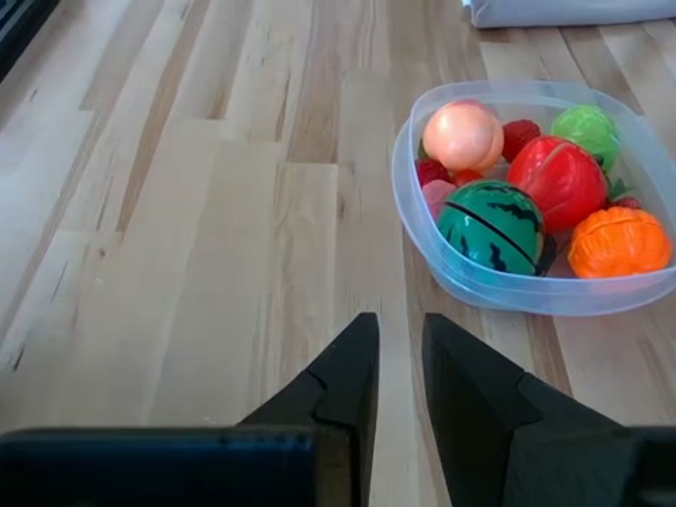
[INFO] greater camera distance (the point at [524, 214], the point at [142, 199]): The point at [142, 199].
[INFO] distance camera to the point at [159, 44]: 0.420 m.
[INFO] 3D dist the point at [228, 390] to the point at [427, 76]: 0.308 m.
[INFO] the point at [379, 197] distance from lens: 0.317 m.
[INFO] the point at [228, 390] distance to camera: 0.241 m.
